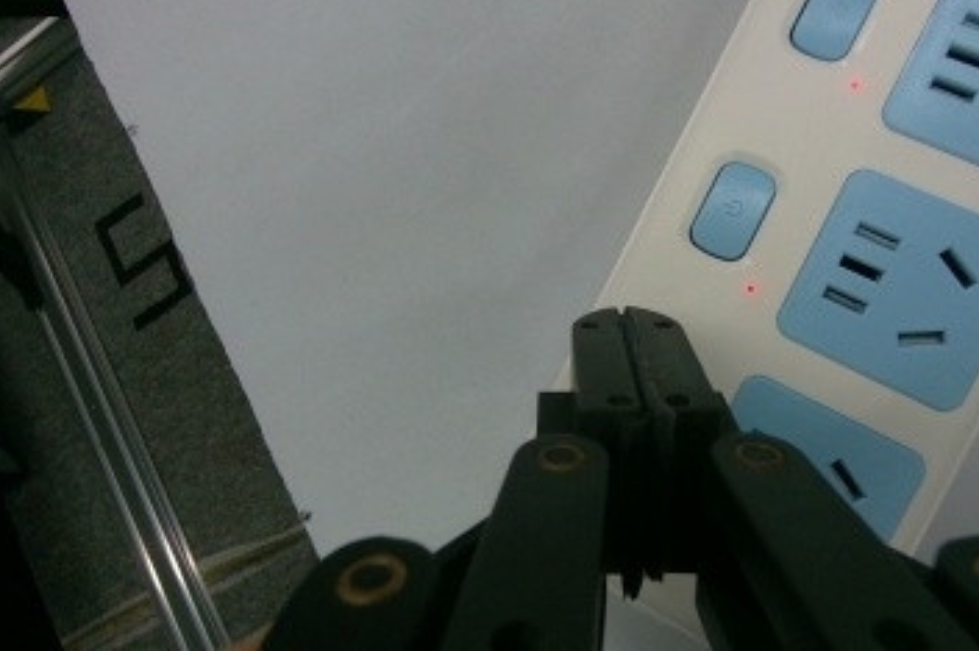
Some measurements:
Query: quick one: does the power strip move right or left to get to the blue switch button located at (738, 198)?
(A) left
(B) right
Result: A
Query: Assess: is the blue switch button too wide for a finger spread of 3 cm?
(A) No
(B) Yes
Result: A
